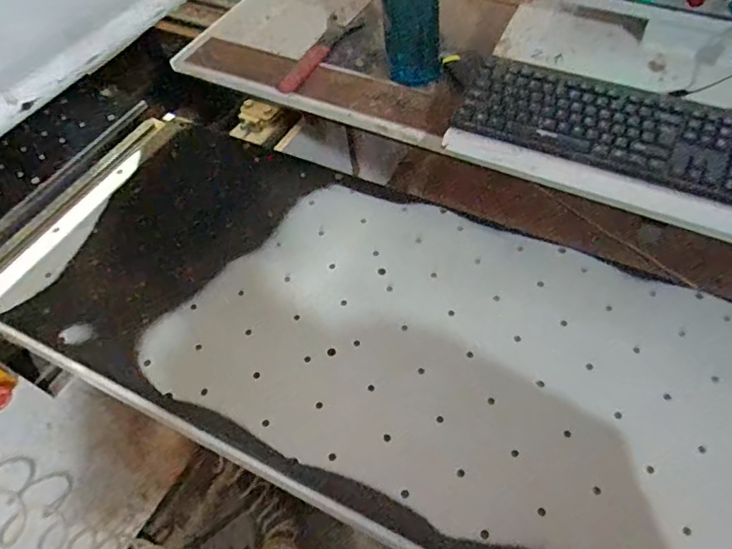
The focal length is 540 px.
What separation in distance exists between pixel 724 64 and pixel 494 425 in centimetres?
57.4

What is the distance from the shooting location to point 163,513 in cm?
154.7

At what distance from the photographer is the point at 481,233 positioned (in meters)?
0.821

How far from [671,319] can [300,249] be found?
0.548 metres

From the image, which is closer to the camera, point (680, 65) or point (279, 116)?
point (680, 65)

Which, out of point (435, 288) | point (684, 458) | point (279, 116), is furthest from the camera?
point (279, 116)

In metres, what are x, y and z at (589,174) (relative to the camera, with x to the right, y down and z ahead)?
(0.291, -0.130, 0.675)

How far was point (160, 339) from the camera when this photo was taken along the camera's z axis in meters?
0.774

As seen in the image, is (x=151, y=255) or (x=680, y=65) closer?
(x=680, y=65)

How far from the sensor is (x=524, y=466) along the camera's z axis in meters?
0.625

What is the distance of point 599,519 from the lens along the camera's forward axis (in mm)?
585

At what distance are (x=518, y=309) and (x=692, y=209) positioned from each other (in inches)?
10.01

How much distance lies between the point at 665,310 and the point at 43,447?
1.093 meters

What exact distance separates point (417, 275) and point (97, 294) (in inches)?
19.31

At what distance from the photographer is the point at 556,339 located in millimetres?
708

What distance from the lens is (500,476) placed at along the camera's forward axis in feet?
2.034

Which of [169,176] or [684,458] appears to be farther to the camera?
[169,176]

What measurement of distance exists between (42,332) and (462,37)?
2.831ft

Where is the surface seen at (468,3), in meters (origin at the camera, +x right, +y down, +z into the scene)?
(0.189, -0.497, 0.969)

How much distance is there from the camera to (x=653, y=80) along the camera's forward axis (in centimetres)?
73.5

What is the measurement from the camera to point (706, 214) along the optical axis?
2.069ft

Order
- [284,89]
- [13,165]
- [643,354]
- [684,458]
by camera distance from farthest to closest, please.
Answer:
[13,165], [284,89], [643,354], [684,458]

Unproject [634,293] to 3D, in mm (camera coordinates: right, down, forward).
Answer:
(380, 28, 730)
